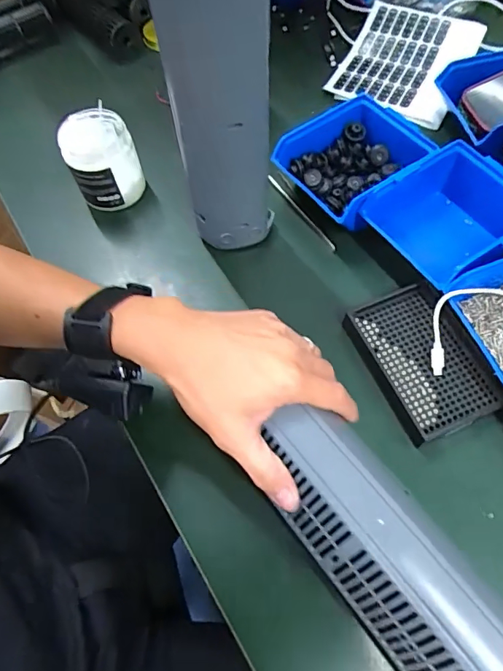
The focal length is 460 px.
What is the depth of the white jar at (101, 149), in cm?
51.9
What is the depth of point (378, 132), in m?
0.471
